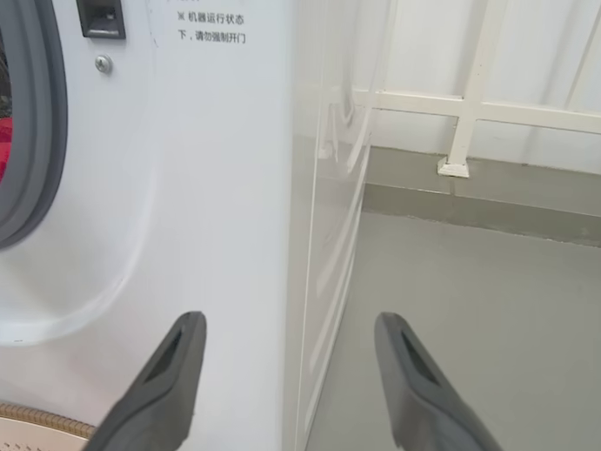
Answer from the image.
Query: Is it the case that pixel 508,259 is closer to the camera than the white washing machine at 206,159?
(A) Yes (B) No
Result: B
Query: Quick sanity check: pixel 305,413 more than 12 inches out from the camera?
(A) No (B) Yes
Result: B
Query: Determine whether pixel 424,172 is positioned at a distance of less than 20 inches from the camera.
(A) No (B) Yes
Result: A
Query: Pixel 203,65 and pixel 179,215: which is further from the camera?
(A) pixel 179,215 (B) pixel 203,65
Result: A
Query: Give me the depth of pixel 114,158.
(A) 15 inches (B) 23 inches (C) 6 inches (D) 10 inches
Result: D
